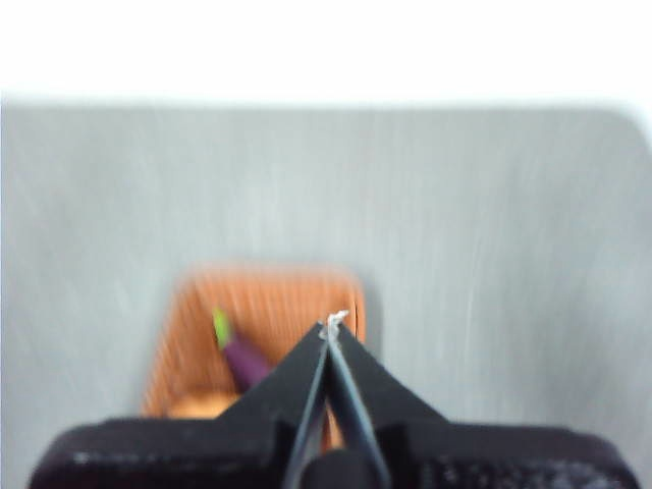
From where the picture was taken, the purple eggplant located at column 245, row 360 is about 0.439 m away.
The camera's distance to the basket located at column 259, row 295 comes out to 0.483 m.
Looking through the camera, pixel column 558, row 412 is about 0.451 m away.
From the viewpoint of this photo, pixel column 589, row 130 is 0.666 m away.
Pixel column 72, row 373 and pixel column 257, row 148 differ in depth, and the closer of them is pixel column 72, row 373.
